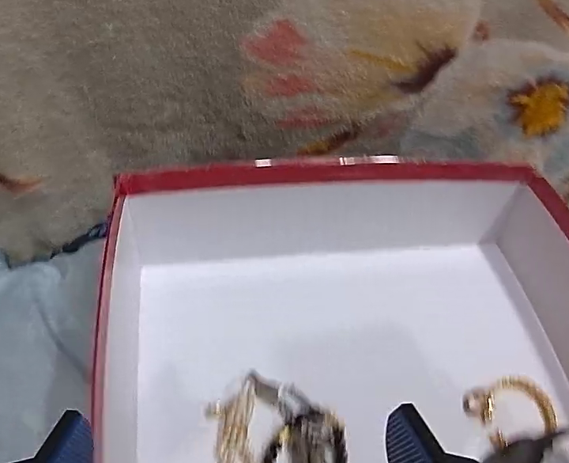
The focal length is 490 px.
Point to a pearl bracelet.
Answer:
(233,442)

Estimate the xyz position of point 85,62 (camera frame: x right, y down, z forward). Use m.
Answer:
(-0.138, -0.123, 0.312)

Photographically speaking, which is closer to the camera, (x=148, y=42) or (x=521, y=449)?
(x=521, y=449)

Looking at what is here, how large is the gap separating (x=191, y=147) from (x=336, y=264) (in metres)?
0.15

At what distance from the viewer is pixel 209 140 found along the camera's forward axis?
1.245 ft

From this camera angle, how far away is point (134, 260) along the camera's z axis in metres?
0.34

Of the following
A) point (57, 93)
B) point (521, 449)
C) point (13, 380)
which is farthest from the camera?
point (57, 93)

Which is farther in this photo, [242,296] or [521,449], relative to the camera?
[242,296]

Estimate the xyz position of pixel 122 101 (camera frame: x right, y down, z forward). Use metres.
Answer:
(-0.118, -0.099, 0.340)

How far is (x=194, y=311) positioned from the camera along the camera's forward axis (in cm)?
34.0

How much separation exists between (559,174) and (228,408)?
40.6 cm

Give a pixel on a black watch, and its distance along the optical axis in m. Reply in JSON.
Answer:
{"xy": [545, 453], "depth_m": 0.229}

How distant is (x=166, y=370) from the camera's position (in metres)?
0.30

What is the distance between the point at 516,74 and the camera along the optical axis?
1.182 feet

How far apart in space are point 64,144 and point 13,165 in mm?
49

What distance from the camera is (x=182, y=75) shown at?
0.33 metres

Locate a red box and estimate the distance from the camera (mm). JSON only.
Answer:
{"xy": [316, 172], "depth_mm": 337}

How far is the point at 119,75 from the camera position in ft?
1.06

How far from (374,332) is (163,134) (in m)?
0.22

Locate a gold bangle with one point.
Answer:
(514, 406)

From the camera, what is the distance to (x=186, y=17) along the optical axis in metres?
0.30

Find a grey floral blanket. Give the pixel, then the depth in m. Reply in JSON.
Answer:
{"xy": [158, 6], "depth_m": 0.292}
